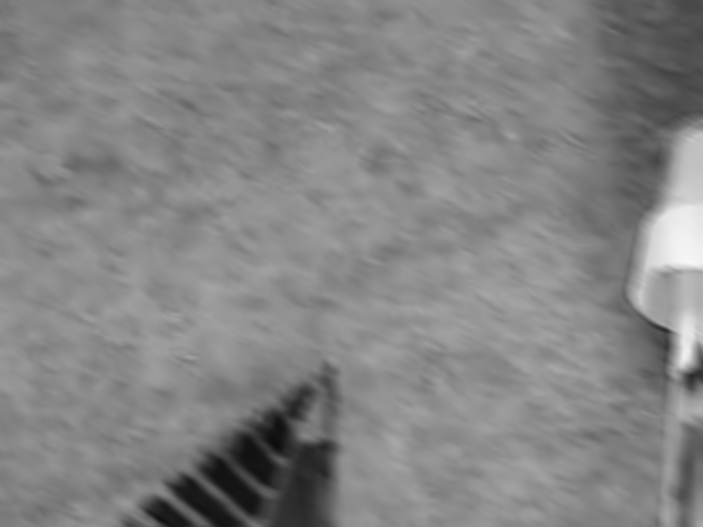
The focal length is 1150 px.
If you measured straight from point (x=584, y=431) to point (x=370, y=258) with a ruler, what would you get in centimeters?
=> 6.0cm
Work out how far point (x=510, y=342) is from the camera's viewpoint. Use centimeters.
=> 23.3cm, roughly.
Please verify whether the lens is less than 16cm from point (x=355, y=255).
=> No
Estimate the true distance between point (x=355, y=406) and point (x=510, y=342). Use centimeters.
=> Looks like 3.4cm.
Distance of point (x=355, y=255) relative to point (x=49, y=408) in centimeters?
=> 7.2cm
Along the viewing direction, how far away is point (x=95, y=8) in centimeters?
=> The depth is 30.5cm.
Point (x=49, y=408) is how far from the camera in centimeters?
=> Roughly 24.3cm.
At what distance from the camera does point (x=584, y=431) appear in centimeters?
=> Point (x=584, y=431) sits about 22.0cm away.
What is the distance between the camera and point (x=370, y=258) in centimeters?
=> Its depth is about 24.9cm.
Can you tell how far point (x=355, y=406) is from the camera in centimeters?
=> That's 23.1cm.
